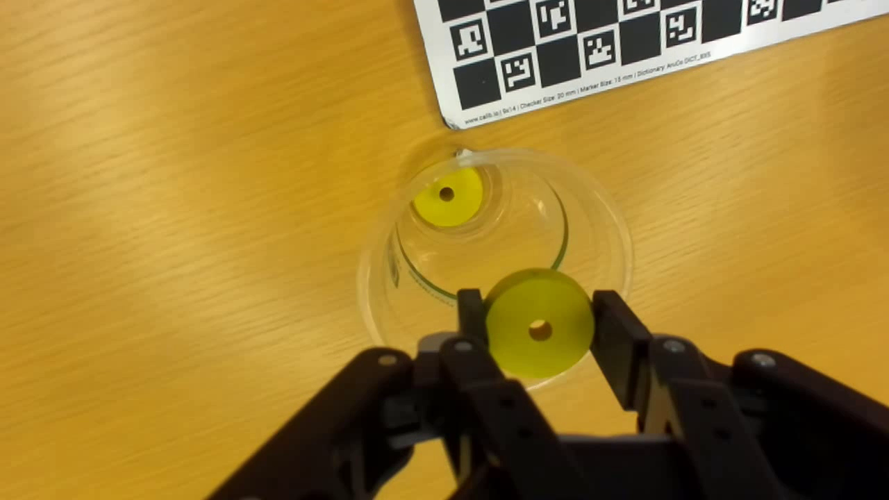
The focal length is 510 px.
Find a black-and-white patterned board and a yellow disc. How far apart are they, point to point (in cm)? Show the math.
Black-and-white patterned board: pixel (526, 54), depth ~ 23.8 cm
Yellow disc: pixel (542, 325), depth ~ 16.9 cm
Offset across the image ~ 11.7 cm
Depth offset = 23.8 - 16.9 = 6.9 cm
Straight-line distance = sqrt(offset across the image**2 + depth offset**2) = sqrt(11.7**2 + 6.9**2) = 13.6 cm
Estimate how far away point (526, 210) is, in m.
0.28
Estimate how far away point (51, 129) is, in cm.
23.4
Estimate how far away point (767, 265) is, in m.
0.32
